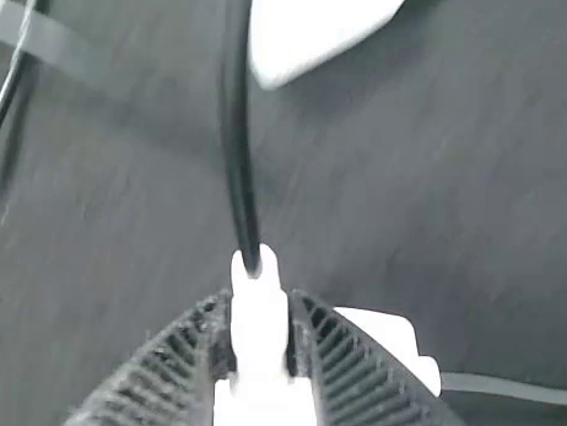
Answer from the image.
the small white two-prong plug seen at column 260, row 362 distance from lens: 0.12 metres
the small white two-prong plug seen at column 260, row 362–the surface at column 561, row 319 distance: 0.10 metres
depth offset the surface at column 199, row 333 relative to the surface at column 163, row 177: -0.06 metres
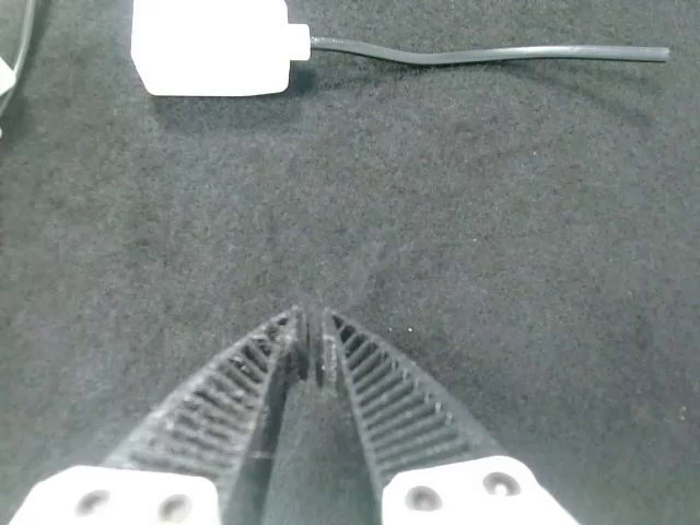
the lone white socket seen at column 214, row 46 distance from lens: 0.15 metres
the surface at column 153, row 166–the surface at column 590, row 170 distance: 0.15 metres
